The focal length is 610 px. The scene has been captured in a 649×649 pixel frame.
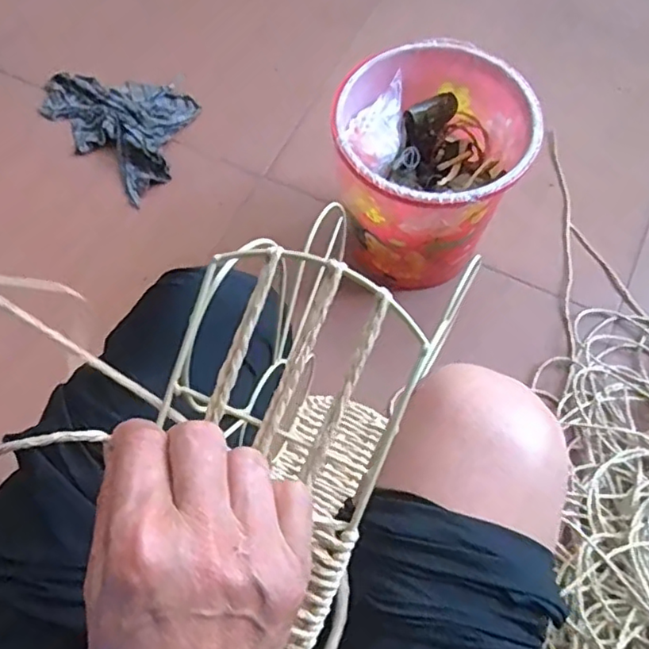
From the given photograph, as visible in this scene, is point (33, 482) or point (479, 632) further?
point (33, 482)

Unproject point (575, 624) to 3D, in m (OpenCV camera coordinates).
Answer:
(0.268, 0.320, 0.648)

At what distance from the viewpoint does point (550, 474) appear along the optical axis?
0.353m

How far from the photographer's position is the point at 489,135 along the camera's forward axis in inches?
31.98

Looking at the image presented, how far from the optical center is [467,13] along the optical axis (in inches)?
44.61

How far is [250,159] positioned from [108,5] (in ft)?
1.510

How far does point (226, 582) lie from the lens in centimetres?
23.5

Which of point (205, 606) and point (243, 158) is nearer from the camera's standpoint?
point (205, 606)

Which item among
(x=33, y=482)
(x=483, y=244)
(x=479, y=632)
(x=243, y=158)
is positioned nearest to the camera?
(x=479, y=632)

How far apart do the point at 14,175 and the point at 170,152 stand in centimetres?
26.0

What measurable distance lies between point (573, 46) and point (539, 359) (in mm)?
621

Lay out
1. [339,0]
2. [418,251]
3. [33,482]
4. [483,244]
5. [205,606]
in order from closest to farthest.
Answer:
[205,606] < [33,482] < [418,251] < [483,244] < [339,0]

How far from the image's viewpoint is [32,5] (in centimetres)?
115.3

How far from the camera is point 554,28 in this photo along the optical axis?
111.3 cm

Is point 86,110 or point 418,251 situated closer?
point 418,251

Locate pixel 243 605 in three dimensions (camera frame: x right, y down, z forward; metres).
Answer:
(-0.032, 0.111, 0.240)

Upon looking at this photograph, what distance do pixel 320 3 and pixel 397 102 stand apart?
0.519 metres

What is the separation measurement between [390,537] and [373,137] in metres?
0.562

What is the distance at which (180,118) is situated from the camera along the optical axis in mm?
1047

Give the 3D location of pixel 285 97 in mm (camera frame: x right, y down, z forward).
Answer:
(-69, -399, 1065)

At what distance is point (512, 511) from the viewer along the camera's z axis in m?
0.344

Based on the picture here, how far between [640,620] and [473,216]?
483 mm

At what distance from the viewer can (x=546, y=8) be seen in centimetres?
112.9
